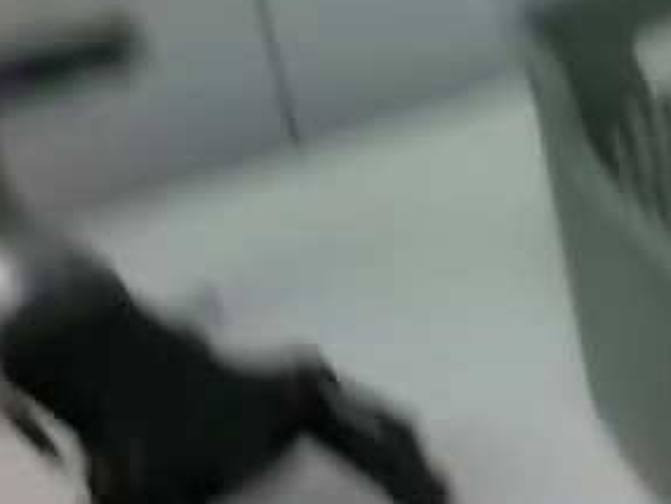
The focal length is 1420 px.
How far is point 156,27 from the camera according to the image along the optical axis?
0.888 metres

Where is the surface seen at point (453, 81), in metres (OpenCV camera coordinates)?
(0.074, -0.108, 0.893)

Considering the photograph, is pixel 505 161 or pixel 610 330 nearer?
pixel 610 330

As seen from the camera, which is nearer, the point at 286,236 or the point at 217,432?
the point at 217,432

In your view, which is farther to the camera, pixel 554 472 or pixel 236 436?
pixel 554 472

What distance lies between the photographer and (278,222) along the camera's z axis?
78.1 cm

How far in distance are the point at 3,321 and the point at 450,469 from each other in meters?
0.203

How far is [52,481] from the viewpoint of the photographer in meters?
0.638

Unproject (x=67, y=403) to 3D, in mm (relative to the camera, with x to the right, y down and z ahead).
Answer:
(-84, 47, 456)

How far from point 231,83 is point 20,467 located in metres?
0.348

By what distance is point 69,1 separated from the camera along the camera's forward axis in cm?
86.5

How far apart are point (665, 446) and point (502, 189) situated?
0.249m

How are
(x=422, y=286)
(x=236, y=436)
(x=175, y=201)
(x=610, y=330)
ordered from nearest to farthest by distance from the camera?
(x=236, y=436), (x=610, y=330), (x=422, y=286), (x=175, y=201)

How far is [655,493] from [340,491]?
0.417 ft

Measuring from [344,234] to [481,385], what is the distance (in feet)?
0.512

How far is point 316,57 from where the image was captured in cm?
92.7

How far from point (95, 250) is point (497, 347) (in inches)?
10.10

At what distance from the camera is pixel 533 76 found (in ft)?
1.626

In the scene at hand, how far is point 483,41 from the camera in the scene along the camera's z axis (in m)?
0.940

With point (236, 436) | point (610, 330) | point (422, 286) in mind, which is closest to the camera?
point (236, 436)

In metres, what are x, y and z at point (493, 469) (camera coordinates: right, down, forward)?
(0.064, 0.088, 0.580)

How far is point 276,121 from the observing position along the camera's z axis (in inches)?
36.91

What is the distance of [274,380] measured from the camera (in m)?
0.456
